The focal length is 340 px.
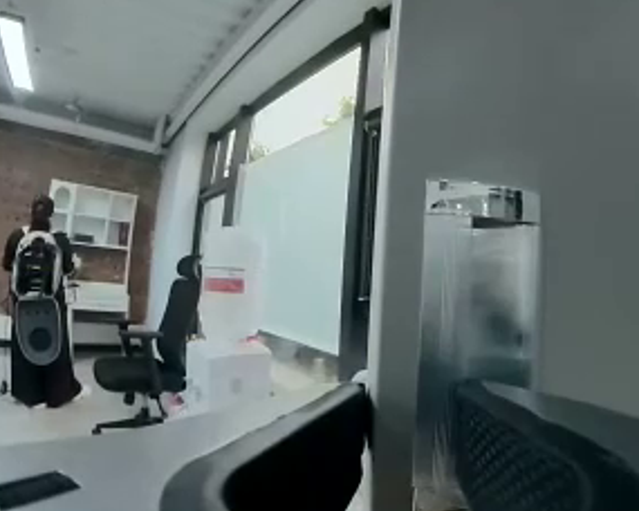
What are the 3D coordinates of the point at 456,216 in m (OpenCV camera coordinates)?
(0.043, -0.012, 0.100)

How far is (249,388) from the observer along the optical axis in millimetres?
1439

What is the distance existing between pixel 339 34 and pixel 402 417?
2.29 metres

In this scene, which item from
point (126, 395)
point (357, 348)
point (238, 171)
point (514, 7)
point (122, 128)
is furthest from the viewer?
point (122, 128)

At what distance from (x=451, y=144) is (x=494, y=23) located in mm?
55

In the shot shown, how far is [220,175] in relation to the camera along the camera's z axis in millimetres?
3377

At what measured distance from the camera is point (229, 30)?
2335 millimetres

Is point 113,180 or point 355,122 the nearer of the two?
point 355,122

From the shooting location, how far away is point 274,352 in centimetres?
234.9

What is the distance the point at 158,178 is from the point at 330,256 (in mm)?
3348

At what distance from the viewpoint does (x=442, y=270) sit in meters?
0.10

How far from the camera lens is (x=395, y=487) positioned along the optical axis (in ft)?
0.34

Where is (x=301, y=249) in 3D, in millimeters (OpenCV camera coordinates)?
(-108, -32, 2054)

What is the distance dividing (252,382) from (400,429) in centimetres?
145.6

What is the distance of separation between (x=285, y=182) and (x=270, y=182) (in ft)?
0.78

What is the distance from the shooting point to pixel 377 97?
1511 mm

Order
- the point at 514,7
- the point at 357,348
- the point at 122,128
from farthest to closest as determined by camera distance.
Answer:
the point at 122,128
the point at 357,348
the point at 514,7

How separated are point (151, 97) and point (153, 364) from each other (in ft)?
9.44

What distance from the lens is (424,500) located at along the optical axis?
4.05 inches

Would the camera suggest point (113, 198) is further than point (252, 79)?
Yes

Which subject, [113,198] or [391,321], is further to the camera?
[113,198]

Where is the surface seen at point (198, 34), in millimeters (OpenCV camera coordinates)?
(-1039, -1684, 2397)

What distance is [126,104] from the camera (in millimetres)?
3647
